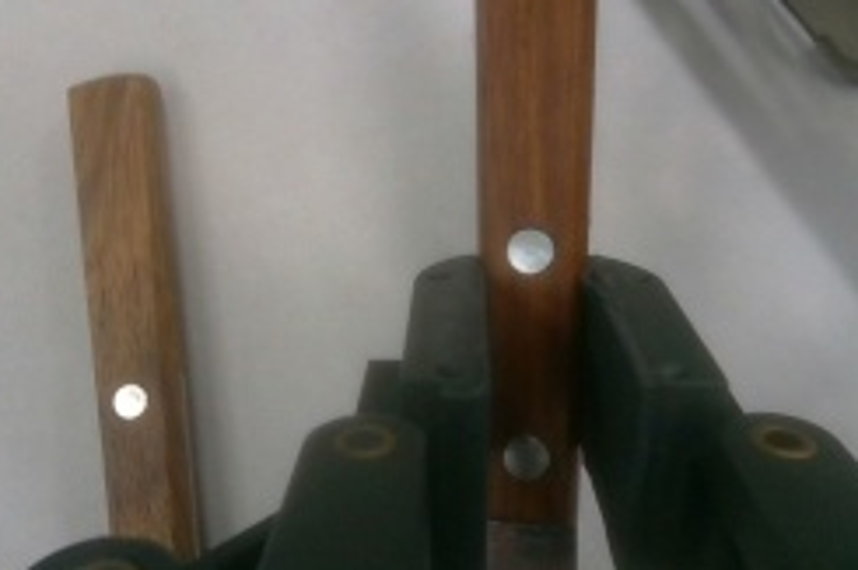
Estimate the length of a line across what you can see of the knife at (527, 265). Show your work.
Actual span ~ 1.1 cm
Endpoints: (485, 265), (583, 265)
Apparent span = 583 - 485 = 98 px
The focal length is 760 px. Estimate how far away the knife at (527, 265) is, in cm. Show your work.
Depth = focal length * actual span / apparent span = 760 * 1.1 / 98 = 8.5 cm
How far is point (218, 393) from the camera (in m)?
0.144
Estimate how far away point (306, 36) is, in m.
0.154
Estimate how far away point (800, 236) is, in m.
0.148
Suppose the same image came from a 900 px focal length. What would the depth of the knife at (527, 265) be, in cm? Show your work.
Depth = focal length * actual span / apparent span = 900 * 1.1 / 98 = 10.1 cm
